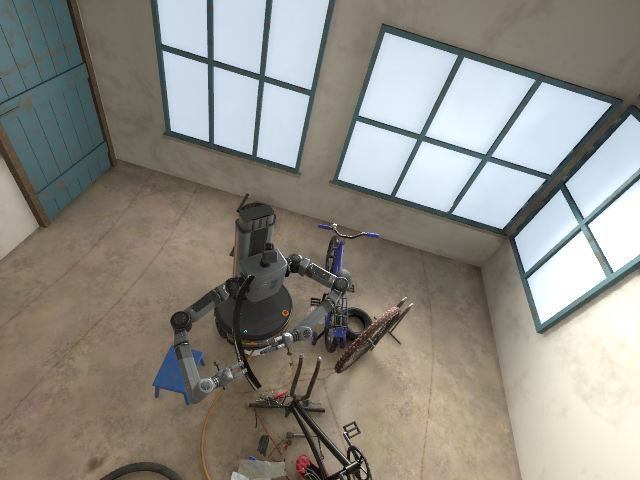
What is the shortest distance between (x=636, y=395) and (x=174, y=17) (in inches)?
152.43

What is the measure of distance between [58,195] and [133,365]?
68.66 inches

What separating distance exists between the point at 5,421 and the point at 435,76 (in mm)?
3598

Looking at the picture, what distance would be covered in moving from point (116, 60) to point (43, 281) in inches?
76.00

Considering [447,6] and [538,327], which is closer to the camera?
[447,6]

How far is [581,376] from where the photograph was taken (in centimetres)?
220.0

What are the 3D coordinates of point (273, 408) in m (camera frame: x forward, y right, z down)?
(2.378, -0.325, 1.176)

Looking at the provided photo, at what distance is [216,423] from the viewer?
2241 millimetres

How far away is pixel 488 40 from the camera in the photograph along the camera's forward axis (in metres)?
2.343

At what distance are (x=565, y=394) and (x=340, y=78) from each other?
2.776m

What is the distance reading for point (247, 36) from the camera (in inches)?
102.32

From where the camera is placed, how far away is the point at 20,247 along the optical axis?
276.8 cm

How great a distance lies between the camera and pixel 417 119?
9.181 ft

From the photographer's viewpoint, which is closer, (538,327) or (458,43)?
(458,43)

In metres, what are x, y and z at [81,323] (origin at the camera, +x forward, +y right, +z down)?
(2.476, -1.733, 0.607)

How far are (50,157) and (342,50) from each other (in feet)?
8.241

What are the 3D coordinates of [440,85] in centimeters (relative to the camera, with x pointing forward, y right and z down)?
(258.7, 91.5, -117.3)

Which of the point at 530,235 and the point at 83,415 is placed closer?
the point at 83,415

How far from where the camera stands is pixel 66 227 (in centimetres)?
299.1

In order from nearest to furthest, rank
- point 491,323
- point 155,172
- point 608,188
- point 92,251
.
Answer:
point 608,188 < point 92,251 < point 491,323 < point 155,172

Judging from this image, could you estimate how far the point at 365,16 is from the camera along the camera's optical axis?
237.8cm

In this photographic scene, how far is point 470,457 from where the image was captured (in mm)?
2448

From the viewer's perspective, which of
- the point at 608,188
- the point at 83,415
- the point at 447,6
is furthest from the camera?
the point at 608,188
